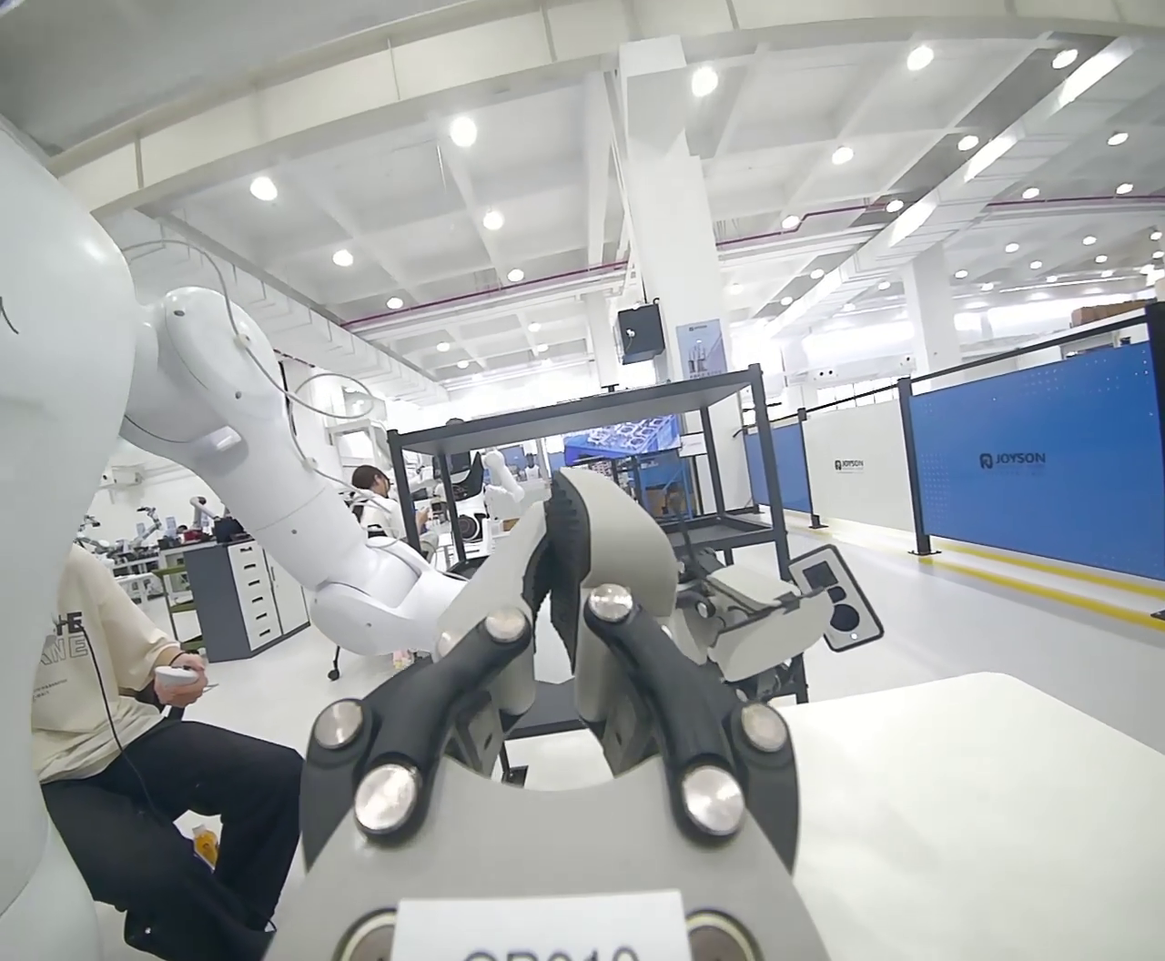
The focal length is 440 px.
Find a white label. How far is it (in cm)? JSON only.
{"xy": [604, 925], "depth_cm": 4.7}
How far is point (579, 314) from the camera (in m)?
4.99
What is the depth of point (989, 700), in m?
0.46
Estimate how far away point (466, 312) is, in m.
4.56
